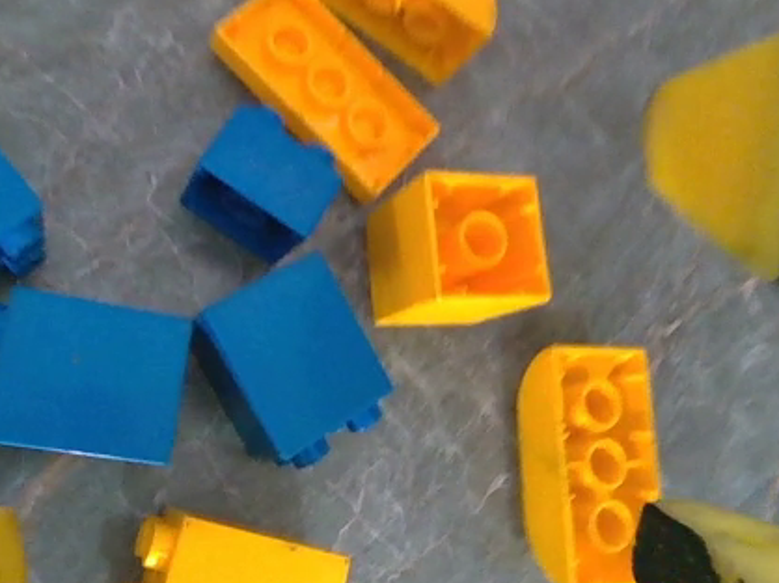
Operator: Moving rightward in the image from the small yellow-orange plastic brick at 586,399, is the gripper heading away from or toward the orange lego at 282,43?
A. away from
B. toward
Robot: A. away from
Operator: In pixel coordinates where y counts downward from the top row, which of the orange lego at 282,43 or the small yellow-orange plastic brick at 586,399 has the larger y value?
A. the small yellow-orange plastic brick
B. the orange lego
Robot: A. the small yellow-orange plastic brick
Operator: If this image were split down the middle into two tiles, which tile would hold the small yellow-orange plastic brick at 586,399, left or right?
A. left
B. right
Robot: B. right
